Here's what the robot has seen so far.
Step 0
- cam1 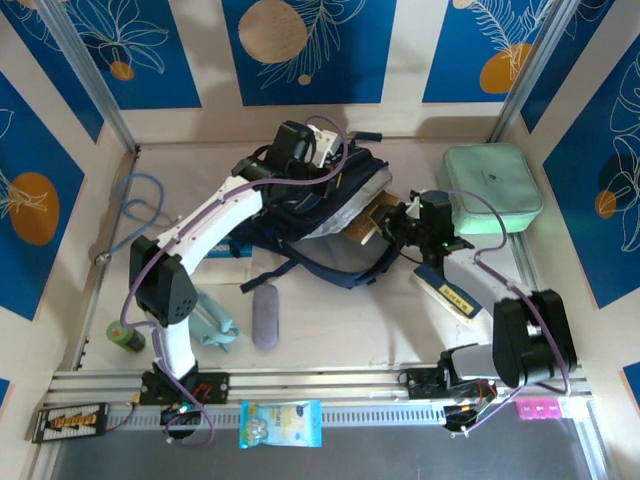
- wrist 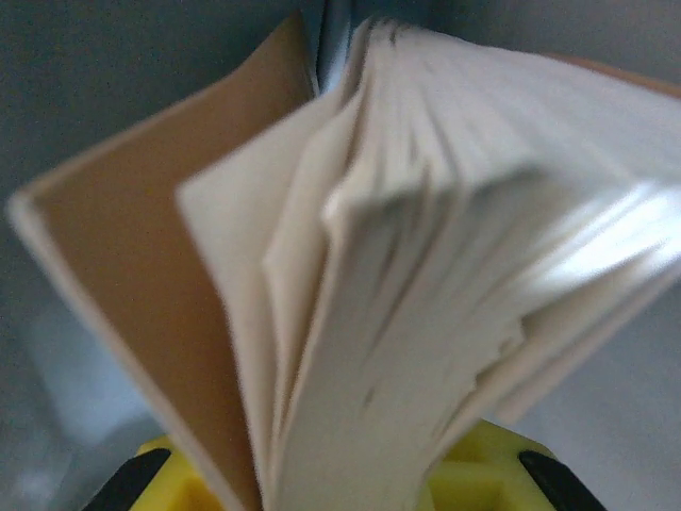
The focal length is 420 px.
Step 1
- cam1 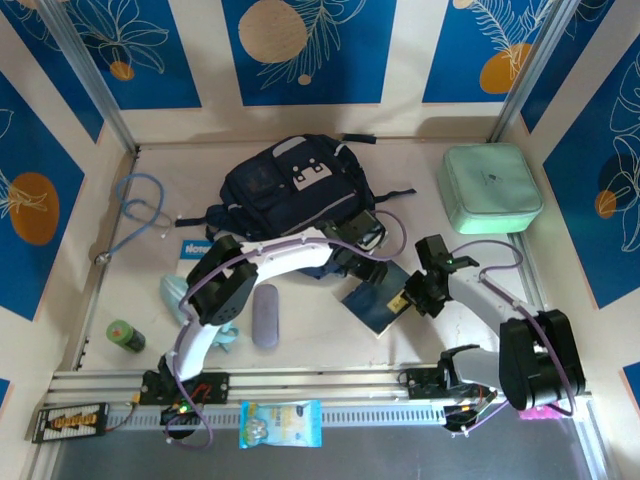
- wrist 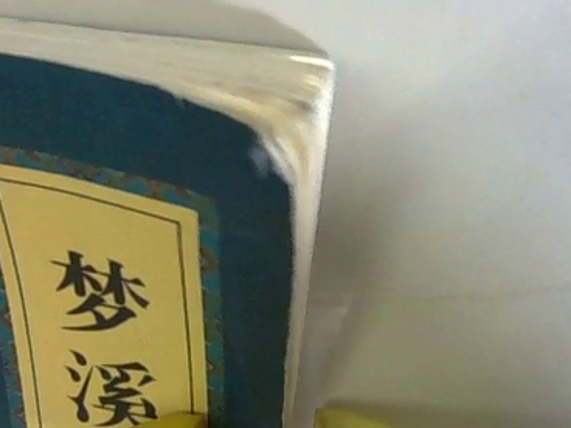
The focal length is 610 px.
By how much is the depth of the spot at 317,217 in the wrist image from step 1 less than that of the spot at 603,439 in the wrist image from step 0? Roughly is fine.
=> 12cm
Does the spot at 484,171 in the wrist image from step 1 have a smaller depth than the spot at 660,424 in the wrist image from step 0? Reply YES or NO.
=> YES
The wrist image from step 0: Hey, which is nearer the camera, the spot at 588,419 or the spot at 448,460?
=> The spot at 448,460
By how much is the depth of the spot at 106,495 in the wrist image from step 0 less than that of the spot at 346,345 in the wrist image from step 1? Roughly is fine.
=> 3cm
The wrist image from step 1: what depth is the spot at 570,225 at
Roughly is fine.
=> 7cm
